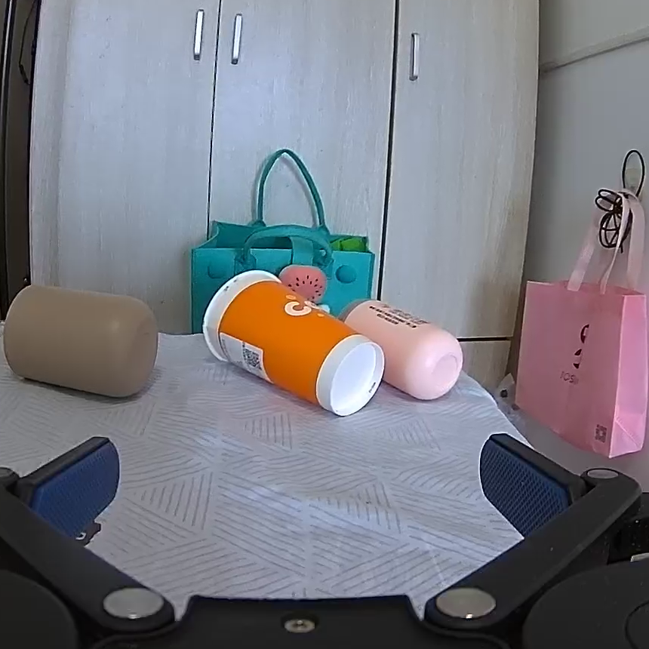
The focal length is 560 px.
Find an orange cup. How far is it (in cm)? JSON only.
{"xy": [259, 327], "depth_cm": 43.1}
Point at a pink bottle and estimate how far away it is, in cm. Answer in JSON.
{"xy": [422, 355], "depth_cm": 42.7}
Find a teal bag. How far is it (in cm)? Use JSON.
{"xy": [234, 249], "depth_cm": 95.9}
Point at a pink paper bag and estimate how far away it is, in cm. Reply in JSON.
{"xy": [582, 368], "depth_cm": 86.4}
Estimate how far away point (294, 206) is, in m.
1.060
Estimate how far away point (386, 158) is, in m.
1.083
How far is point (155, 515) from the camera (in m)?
0.269
